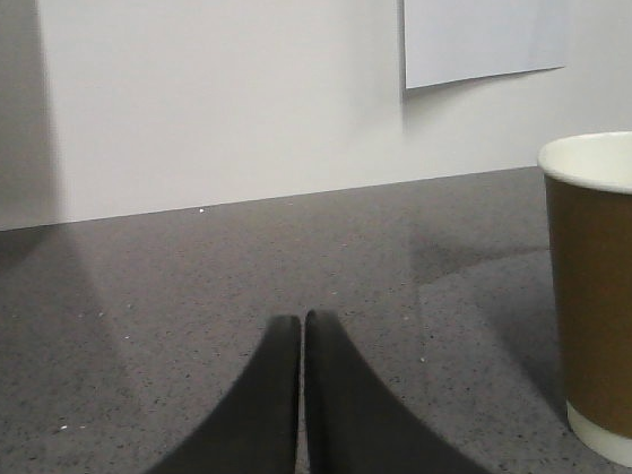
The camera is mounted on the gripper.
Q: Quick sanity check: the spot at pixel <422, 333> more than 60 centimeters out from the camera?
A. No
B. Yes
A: A
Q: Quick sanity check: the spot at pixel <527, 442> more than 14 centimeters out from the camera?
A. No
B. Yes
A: B
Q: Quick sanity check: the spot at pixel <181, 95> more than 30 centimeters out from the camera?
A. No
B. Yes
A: B
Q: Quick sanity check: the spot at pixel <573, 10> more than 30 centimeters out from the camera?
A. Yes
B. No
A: A
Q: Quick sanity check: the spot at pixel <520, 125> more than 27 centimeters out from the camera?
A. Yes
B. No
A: A
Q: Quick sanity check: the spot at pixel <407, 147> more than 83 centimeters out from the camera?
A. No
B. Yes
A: A
